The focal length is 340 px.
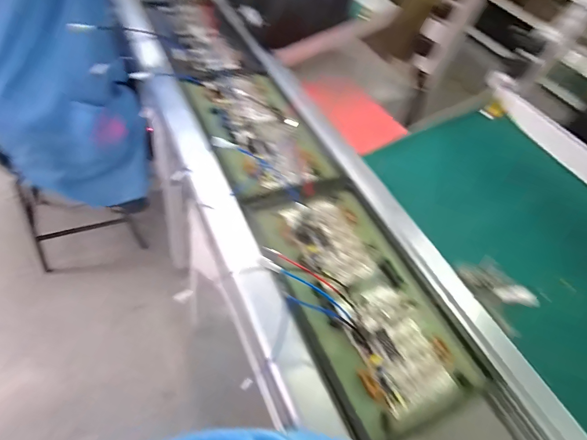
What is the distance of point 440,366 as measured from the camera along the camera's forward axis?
414mm

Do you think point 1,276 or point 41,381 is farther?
point 1,276

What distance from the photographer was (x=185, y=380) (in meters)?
0.99

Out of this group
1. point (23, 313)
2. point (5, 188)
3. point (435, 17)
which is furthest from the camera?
point (5, 188)

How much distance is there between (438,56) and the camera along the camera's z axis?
0.95 meters

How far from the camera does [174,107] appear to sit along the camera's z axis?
0.61 metres

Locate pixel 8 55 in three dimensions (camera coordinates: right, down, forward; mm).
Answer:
(-599, -345, 676)

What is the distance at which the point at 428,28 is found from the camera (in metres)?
0.93

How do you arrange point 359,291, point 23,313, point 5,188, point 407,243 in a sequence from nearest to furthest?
point 359,291
point 407,243
point 23,313
point 5,188

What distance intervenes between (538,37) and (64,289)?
1457 mm

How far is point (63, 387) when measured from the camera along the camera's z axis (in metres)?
0.95

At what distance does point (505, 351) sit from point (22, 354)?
1.27 metres

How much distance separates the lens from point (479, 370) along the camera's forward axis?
0.42 meters

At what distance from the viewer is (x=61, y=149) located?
0.77m

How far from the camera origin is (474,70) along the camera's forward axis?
0.93 m

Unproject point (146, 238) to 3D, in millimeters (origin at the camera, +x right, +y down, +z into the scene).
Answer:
(-547, 70, 1214)

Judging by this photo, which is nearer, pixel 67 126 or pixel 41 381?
pixel 67 126

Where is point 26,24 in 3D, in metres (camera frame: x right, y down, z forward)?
(-0.549, -0.399, 0.668)

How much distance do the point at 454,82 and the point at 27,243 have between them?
56.69 inches

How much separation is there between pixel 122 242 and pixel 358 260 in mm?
1022

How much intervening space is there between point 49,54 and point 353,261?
761 mm

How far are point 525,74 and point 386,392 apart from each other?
0.73 meters
